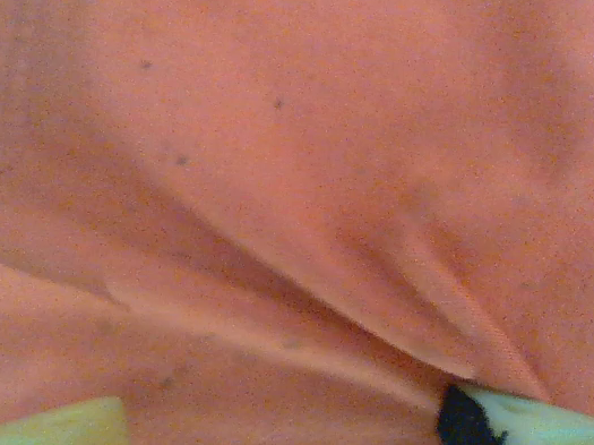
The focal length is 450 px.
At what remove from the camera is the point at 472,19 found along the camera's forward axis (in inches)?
3.48

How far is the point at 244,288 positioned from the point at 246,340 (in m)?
0.012

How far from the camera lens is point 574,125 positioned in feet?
0.285

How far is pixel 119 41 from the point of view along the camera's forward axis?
97 millimetres

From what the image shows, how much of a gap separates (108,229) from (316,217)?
0.047m

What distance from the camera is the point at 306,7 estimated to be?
92 millimetres

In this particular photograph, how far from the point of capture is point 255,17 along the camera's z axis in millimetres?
93

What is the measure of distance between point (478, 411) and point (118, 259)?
3.14 inches

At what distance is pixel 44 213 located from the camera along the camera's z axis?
101mm

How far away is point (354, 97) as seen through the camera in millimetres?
92

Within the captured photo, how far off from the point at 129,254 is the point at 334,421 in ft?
0.192

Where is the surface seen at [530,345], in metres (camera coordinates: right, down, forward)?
(0.047, 0.025, 0.089)

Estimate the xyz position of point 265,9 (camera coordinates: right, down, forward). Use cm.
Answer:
(-0.7, -4.4, 9.3)

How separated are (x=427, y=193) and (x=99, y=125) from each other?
73 millimetres

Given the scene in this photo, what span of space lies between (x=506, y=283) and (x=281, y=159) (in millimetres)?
52

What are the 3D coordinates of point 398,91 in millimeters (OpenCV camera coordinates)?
(20, -26, 90)

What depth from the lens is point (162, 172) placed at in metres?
0.097

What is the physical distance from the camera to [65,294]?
0.101 metres
